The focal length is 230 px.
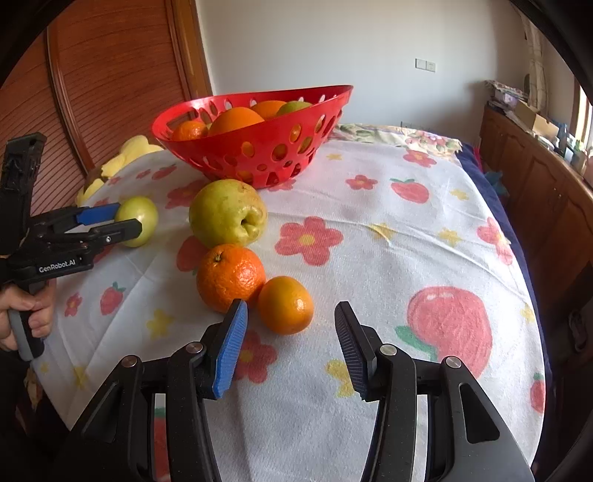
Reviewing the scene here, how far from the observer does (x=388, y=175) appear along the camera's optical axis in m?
0.256

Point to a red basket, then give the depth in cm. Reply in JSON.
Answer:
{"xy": [297, 111], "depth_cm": 15.5}

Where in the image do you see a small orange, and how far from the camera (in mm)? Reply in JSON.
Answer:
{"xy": [285, 305], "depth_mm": 122}

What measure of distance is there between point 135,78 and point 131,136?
29.0cm

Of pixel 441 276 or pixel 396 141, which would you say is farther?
pixel 396 141

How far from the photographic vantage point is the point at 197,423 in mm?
43

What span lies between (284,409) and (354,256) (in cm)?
12.2

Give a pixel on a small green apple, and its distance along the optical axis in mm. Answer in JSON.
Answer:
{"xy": [143, 213], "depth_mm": 194}

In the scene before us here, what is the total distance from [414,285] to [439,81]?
2024 mm

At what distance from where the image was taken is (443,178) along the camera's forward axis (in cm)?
24.8

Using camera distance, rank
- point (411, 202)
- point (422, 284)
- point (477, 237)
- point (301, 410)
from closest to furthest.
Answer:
point (301, 410) → point (422, 284) → point (477, 237) → point (411, 202)

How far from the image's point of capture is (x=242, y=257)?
0.450 ft

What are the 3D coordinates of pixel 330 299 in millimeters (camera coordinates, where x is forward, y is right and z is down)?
(152, 27, 37)

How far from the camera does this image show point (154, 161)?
15.20 inches

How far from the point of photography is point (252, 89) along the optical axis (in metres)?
1.780

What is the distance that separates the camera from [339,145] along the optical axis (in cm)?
32.7

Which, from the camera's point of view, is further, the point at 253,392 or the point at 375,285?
the point at 375,285

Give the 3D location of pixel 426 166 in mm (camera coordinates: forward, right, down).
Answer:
(272, 196, -114)

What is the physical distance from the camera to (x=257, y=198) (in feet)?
0.539

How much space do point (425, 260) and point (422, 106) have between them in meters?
1.979

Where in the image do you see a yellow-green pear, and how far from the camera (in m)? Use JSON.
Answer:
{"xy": [227, 213], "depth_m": 0.148}
